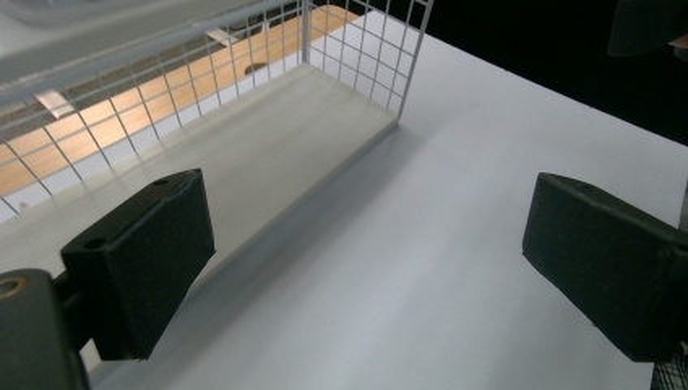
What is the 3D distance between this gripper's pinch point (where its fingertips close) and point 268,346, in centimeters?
19.0

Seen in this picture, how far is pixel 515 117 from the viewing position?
1.511 ft

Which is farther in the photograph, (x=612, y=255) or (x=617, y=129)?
(x=617, y=129)

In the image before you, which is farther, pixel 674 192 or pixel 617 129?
pixel 617 129

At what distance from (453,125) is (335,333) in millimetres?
294

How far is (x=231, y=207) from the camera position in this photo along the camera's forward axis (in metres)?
0.309

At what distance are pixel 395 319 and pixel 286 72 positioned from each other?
326 mm

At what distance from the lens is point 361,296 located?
0.939ft

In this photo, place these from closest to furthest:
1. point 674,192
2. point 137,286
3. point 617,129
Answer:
point 137,286, point 674,192, point 617,129

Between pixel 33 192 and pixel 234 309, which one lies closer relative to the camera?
pixel 234 309

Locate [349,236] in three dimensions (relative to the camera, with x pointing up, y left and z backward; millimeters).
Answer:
(-37, -5, -321)

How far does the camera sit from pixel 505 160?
16.02 inches

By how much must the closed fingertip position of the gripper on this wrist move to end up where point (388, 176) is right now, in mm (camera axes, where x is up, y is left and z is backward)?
(22, -37, -261)

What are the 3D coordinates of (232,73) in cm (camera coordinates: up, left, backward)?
(16.6, 15.2, -48.0)

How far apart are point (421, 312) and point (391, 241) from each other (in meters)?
0.068

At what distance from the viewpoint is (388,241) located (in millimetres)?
322

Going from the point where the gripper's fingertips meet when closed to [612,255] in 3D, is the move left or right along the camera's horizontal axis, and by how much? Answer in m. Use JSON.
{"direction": "right", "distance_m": 0.045}

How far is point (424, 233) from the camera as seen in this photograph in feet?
1.089

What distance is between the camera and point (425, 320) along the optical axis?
10.97 inches

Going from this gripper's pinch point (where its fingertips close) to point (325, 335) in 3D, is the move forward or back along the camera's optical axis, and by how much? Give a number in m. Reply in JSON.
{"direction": "forward", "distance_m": 0.152}

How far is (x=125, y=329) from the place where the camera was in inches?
2.58

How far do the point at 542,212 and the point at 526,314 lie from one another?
9.62 inches

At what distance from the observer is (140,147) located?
0.349 m

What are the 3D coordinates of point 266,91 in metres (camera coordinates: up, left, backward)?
(0.122, 0.091, -0.416)

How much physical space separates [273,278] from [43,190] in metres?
0.225

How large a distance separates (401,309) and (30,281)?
25.7cm

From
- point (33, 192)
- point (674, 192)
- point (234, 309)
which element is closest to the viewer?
point (234, 309)
